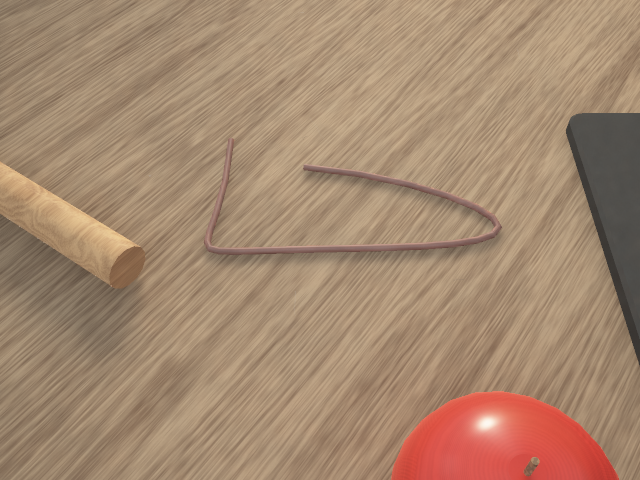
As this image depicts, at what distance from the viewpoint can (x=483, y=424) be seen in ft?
0.725

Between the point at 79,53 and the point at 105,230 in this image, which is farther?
the point at 79,53

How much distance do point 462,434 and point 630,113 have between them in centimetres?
27.9

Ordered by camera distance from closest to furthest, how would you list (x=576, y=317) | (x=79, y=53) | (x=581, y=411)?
(x=581, y=411)
(x=576, y=317)
(x=79, y=53)

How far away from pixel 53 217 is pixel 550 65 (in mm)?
343

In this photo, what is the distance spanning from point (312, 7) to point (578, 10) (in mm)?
205

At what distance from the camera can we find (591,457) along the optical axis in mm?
216

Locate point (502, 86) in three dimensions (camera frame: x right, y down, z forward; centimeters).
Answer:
(12.5, -10.5, 44.6)

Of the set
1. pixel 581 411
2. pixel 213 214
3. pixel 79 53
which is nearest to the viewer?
pixel 581 411

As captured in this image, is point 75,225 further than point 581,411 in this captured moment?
Yes

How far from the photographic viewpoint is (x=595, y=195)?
14.47 inches

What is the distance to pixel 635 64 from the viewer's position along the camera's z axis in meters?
0.458

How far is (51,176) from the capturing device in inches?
15.68

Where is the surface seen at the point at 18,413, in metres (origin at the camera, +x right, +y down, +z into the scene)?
(-0.140, 0.081, 0.303)

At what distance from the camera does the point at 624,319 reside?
0.329m

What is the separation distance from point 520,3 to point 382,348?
32.8cm

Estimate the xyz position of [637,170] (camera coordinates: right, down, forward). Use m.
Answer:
(0.184, -0.040, 0.378)

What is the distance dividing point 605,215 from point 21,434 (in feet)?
1.033

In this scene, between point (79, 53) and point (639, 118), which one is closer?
point (639, 118)

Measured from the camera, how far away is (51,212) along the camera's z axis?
34.6 cm

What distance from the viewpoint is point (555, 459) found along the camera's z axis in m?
0.210

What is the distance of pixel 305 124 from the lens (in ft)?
1.392

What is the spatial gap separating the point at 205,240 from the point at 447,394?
6.02 inches
